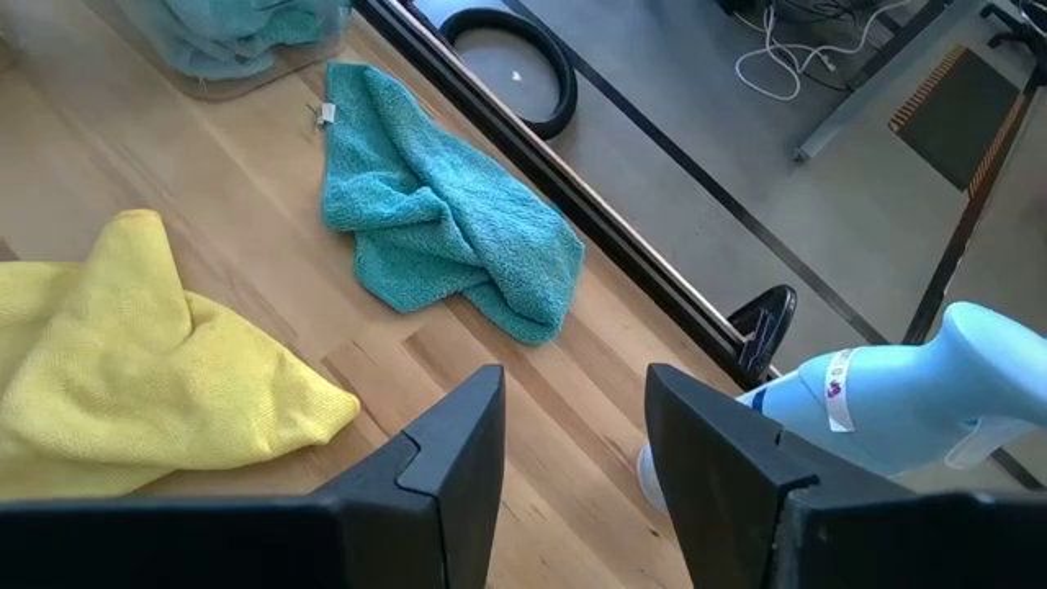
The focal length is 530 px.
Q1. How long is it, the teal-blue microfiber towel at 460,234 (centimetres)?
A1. 23.2cm

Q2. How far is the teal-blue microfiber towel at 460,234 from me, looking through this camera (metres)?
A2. 0.373m

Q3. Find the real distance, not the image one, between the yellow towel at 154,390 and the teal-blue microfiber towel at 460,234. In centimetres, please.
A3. 19.9cm

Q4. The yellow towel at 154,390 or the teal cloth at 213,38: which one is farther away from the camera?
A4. The teal cloth

